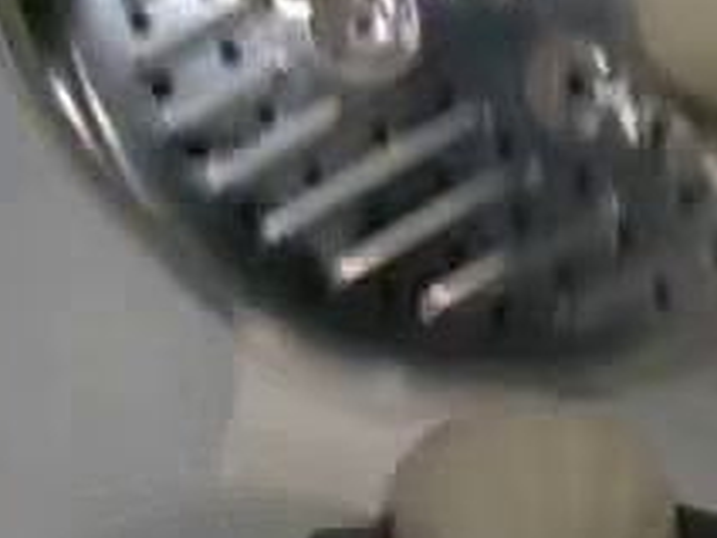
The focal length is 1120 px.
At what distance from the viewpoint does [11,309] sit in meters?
0.518

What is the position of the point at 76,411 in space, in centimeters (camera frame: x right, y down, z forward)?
(-12.2, 6.3, 51.1)

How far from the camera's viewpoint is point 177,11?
1.229ft

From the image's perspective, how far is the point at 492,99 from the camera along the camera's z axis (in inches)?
14.45

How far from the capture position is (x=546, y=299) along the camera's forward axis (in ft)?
1.176

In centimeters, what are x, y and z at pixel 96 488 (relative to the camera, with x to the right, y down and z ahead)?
(-11.3, 9.7, 50.6)

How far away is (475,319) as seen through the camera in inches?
14.13

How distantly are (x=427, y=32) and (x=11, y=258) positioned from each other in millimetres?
243

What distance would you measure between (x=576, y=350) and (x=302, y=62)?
0.129 metres

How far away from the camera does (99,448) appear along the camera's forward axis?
20.00 inches

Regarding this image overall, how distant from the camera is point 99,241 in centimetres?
52.1

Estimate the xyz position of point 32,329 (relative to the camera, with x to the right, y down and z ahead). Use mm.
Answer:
(-142, 28, 517)

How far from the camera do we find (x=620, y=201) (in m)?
0.361

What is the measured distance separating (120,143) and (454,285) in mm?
115

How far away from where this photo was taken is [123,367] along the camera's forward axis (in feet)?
1.683

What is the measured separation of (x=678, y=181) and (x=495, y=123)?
6.3 centimetres

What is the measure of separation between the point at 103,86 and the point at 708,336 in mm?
205

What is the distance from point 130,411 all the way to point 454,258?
209 millimetres
